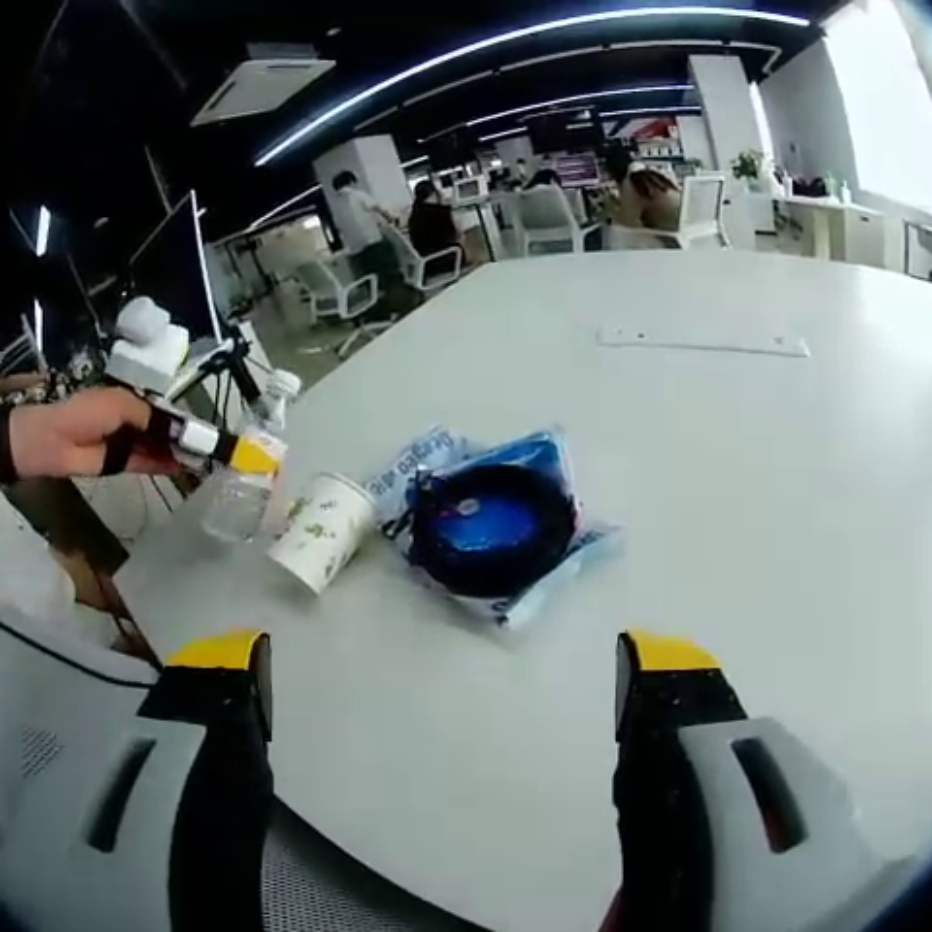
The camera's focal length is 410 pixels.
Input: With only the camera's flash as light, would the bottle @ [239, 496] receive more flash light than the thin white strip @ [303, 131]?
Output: yes
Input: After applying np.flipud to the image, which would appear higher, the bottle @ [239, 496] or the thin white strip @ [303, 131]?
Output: the bottle
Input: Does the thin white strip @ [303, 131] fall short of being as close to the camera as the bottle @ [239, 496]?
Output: yes
